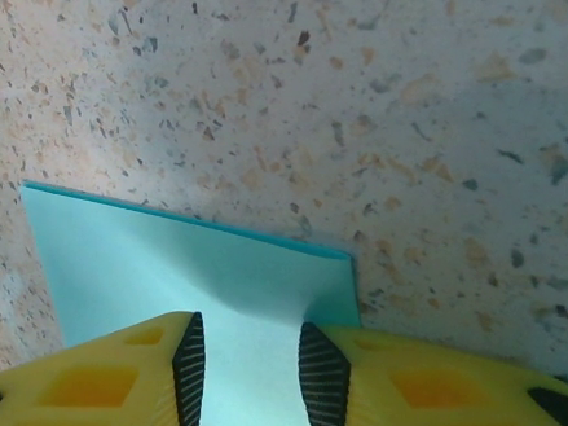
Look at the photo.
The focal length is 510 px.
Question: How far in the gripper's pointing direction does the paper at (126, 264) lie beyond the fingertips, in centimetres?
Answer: approximately 2.6 cm

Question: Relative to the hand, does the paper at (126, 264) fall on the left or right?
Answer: left

